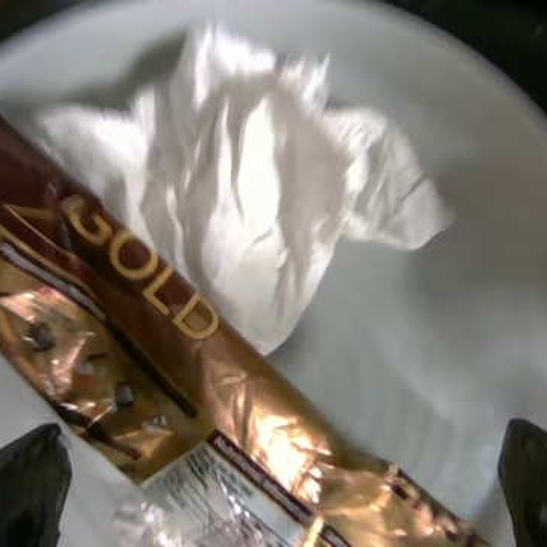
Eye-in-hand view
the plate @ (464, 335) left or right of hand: Right.
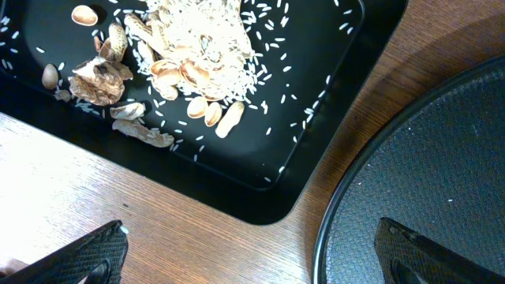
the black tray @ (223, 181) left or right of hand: Left.
